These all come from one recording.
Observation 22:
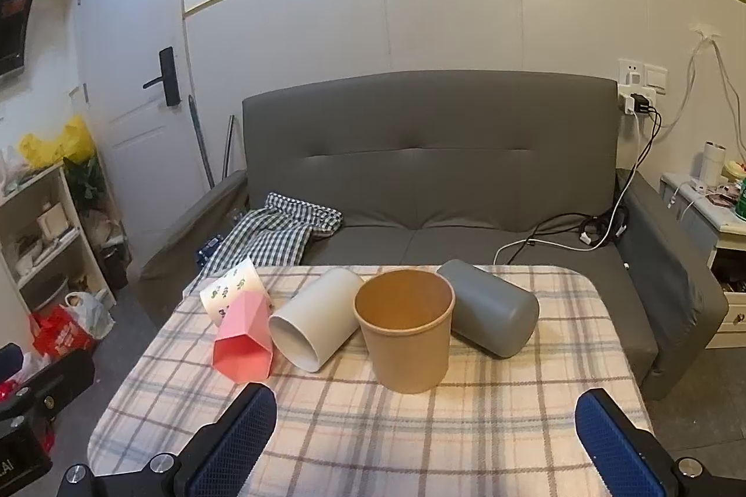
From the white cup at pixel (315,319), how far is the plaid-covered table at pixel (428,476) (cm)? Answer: about 17.2 cm
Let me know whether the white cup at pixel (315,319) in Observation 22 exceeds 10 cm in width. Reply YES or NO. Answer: NO
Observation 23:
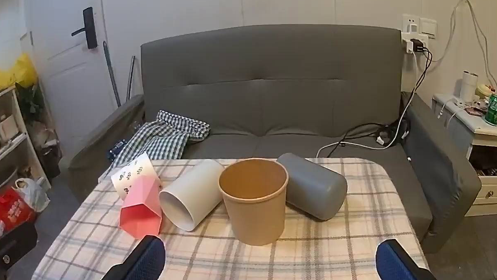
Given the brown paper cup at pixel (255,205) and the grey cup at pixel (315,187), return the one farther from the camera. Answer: the grey cup
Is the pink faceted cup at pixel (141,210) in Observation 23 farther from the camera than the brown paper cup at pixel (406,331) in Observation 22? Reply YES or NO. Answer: YES
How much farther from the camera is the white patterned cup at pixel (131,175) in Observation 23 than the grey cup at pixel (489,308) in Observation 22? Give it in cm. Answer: 5.8 cm
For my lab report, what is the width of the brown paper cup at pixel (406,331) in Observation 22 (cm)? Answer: about 7.5 cm
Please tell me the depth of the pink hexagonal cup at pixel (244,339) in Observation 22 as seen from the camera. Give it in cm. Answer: about 33.7 cm
